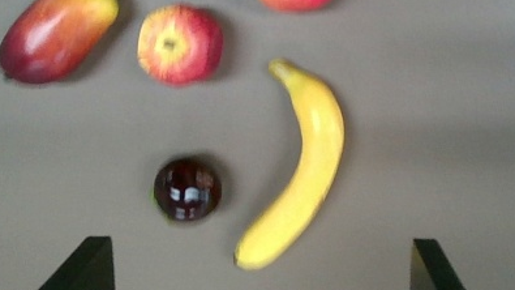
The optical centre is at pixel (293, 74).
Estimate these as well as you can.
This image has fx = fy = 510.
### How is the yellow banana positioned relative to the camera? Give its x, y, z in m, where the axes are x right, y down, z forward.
(0.006, 0.082, 0.440)

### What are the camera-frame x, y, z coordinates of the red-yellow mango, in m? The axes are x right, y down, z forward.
(-0.201, -0.039, 0.428)

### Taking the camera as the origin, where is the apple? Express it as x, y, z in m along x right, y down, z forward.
(-0.092, -0.026, 0.410)

